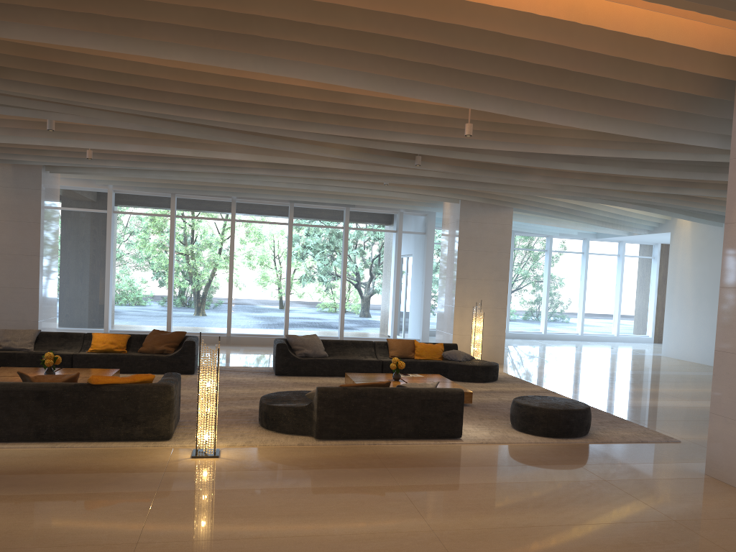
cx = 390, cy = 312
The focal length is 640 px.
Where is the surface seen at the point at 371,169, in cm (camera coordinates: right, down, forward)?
(-30, -231, 1026)

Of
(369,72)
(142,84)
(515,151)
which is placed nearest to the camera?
(369,72)

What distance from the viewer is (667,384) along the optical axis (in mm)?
12564

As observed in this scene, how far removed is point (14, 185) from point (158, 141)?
4328mm

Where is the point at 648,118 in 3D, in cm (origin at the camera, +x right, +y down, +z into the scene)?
(275, -207, 677)

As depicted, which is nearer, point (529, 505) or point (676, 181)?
point (529, 505)

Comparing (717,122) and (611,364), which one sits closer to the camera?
(717,122)

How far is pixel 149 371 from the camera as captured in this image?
412 inches

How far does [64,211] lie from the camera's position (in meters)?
14.6

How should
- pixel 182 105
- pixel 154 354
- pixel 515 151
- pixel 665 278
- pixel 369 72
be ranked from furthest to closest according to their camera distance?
pixel 665 278
pixel 154 354
pixel 515 151
pixel 182 105
pixel 369 72

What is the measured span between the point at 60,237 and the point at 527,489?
511 inches

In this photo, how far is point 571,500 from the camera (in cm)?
539

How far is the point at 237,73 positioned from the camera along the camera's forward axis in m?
6.72

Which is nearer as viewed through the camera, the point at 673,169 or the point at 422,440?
the point at 422,440

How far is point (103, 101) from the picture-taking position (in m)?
6.88

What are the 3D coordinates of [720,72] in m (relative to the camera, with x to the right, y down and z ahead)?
(3.10, -2.25, 5.97)

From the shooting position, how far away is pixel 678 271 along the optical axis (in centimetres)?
1758

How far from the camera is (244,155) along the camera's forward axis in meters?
9.85

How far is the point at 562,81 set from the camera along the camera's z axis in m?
6.03

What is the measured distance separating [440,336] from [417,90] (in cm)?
934

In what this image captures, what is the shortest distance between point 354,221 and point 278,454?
10.5 m

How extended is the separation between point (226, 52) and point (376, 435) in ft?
13.4

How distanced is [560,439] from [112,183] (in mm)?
11728
